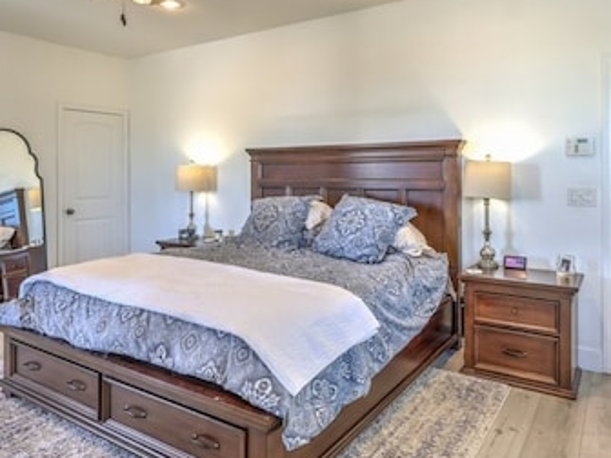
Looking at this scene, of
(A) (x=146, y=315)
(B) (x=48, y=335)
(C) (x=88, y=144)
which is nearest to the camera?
(A) (x=146, y=315)

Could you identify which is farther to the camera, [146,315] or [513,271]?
[513,271]

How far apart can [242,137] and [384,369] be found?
292cm

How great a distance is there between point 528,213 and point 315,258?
60.0 inches

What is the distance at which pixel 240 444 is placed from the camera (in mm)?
2038

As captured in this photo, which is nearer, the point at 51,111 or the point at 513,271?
the point at 513,271

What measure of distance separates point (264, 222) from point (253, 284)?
137 cm

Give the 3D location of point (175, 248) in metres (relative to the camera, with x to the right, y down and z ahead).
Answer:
(-1.19, 0.15, 4.70)

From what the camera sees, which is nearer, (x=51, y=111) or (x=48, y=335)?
(x=48, y=335)

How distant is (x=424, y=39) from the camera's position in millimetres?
3674

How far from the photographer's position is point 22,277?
5.03 metres

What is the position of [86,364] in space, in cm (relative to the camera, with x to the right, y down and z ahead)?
(-106, 64, 258)

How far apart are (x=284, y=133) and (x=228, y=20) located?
3.71ft

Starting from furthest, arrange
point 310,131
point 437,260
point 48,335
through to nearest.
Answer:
point 310,131 → point 437,260 → point 48,335

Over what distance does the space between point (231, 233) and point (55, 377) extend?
242 cm

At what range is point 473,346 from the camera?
3.22m

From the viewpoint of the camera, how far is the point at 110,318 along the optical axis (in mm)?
2464

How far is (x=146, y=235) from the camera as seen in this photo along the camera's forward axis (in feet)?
19.3

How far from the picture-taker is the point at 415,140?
12.4 ft

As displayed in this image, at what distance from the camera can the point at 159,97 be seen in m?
5.55

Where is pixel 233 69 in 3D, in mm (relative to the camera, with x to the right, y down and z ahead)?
(-720, -1629, 4895)

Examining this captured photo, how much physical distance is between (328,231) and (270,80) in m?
1.92

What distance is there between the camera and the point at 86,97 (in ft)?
17.9
